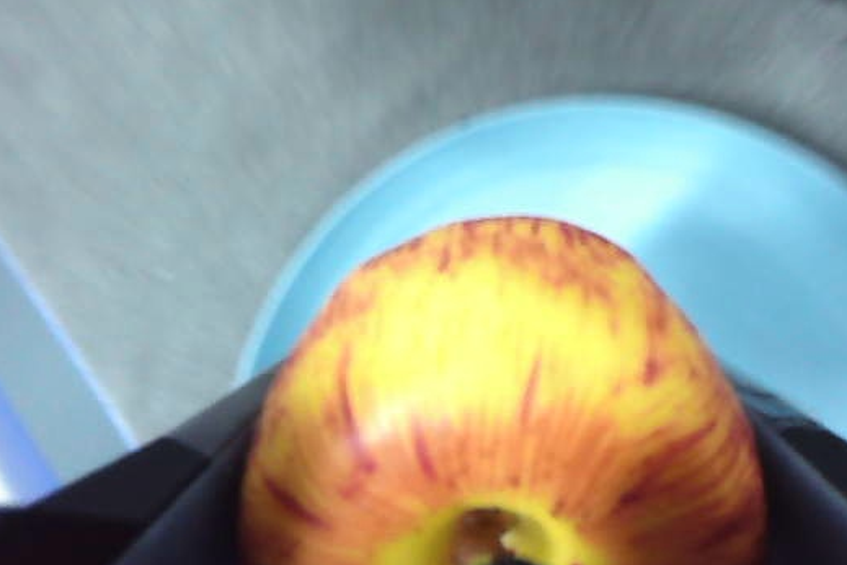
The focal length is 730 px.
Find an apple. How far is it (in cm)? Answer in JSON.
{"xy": [498, 394], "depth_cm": 7.7}
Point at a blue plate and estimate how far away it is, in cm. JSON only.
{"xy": [803, 280], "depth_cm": 20.0}
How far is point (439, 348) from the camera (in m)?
0.08
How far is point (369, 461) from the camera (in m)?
0.08
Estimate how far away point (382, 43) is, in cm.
24.8
